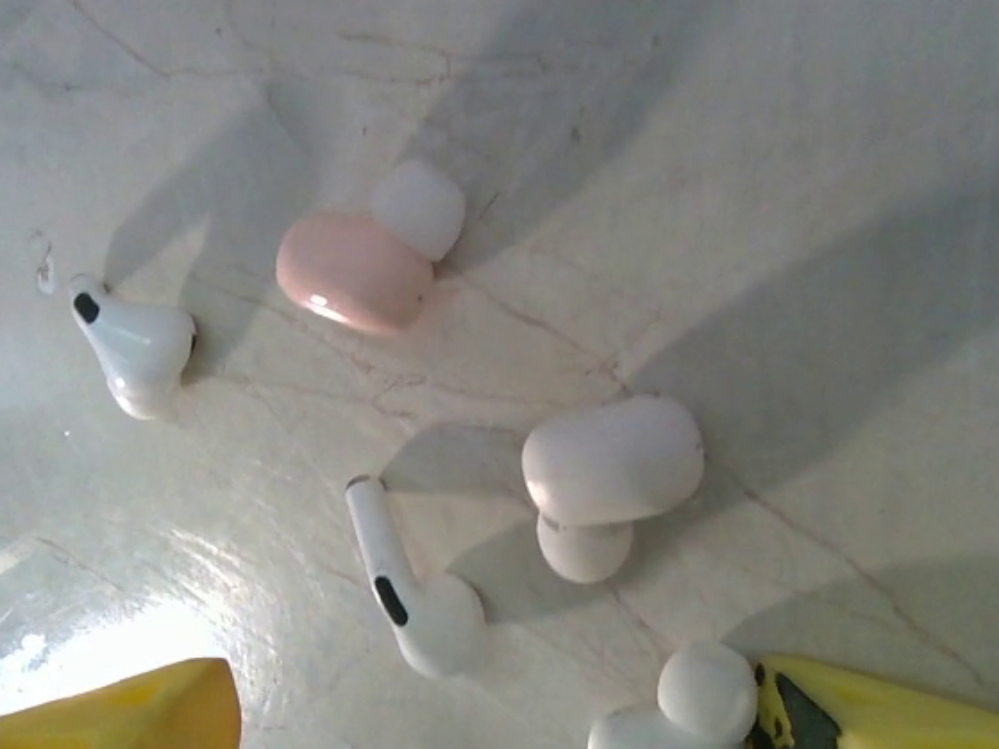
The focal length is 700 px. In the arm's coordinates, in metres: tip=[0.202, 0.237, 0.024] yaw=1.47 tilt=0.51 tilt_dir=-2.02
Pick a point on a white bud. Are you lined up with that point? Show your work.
White bud: at (606, 467)
Where the gripper would land: (543, 635)
Gap right in the image ≈ 0.014 m
Gap up in the image ≈ 0.034 m
Image right, in the arm's axes = (cos(yaw), sin(yaw)) = (cos(1.47), sin(1.47)) = (0.101, 0.995)
Image up, in the arm's axes = (-sin(yaw), cos(yaw)) = (-0.995, 0.101)
Move = gap right × image right + gap up × image up = 0.014 × (0.101, 0.995) + 0.034 × (-0.995, 0.101) = (-0.032, 0.017) m
New position = tip + move = (0.202, 0.237) + (-0.032, 0.017) = (0.170, 0.254) m
Distance to move = √((-0.032)² + 0.017²) = 0.036 m
Lined up (within 0.02 m)? 0.036 ≥ 0.02, so no
